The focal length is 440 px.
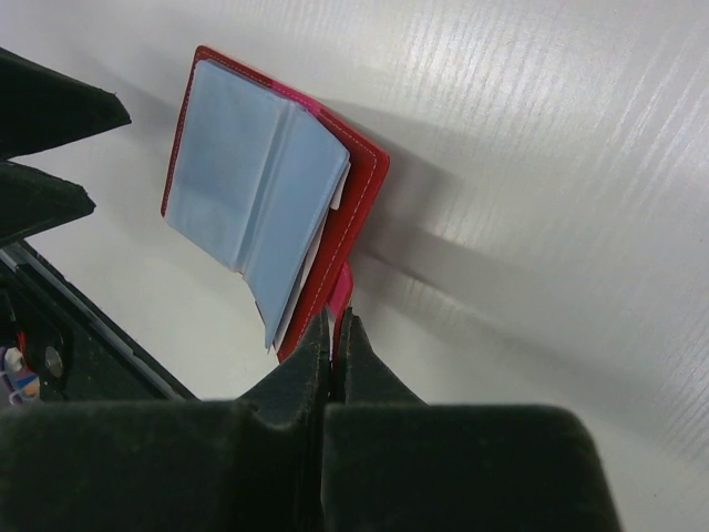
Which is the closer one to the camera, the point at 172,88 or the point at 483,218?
the point at 483,218

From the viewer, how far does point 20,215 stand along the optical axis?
0.16m

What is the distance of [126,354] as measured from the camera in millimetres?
345

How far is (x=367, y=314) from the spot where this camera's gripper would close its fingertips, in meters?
0.06

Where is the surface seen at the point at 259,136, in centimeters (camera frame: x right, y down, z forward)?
(-4.6, -6.1, 20.3)

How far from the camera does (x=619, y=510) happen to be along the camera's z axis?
162mm

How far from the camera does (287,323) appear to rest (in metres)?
0.18

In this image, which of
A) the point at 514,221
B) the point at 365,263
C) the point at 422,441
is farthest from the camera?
the point at 365,263

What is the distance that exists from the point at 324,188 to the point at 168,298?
182mm

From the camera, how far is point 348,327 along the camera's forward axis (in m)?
0.13

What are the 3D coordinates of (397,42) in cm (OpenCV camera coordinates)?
(1.6, -9.2, 17.6)

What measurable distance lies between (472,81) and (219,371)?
0.22 metres

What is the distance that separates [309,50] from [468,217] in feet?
0.35

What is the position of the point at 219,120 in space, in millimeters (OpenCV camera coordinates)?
(-69, -74, 216)

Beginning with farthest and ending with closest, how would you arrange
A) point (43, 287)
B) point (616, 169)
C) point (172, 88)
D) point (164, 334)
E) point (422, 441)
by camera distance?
point (43, 287)
point (164, 334)
point (172, 88)
point (616, 169)
point (422, 441)

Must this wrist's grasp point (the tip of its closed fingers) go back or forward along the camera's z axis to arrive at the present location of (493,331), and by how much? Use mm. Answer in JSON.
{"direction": "forward", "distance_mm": 27}

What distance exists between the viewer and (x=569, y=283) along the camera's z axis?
15.7cm

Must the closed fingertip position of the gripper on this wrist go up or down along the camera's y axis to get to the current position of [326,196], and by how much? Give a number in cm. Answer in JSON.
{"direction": "up", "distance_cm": 4.6}

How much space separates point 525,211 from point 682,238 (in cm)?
4.9

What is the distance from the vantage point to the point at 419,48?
0.17m

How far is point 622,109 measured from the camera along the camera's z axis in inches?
5.49

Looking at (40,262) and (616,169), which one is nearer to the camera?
(616,169)

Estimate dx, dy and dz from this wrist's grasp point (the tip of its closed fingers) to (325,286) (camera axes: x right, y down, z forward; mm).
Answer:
(-6, -13, 15)

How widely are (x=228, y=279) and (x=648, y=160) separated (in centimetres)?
21.0

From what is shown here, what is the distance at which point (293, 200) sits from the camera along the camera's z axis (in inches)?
7.11

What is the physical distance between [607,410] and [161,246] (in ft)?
0.87
